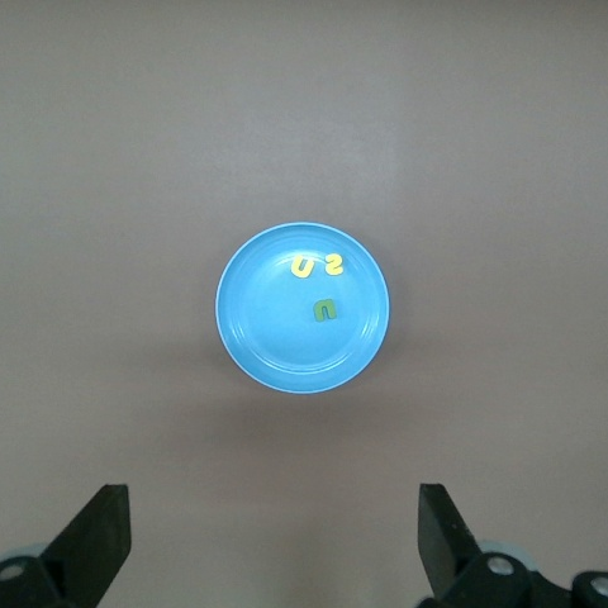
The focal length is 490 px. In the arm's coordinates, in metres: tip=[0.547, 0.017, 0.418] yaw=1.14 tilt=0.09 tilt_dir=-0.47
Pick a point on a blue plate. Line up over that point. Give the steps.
Blue plate: at (300, 300)
Spot straight below the gripper: (299, 300)
Gap right in the image ≈ 0.002 m
Gap up in the image ≈ 0.000 m
Image right, in the arm's axes = (cos(yaw), sin(yaw)) = (cos(1.14), sin(1.14)) = (0.418, 0.909)
Image up, in the arm's axes = (-sin(yaw), cos(yaw)) = (-0.909, 0.418)
Move = gap right * image right + gap up * image up = 0.002 * (0.418, 0.909) + 0.000 * (-0.909, 0.418) = (0.001, 0.002) m
New position = tip + move = (0.547, 0.017) + (0.001, 0.002) = (0.548, 0.019) m
Distance to move = sqrt(0.001^2 + 0.002^2) = 0.002 m
Lined up already (within 0.02 m)? 0.002 < 0.02, so yes
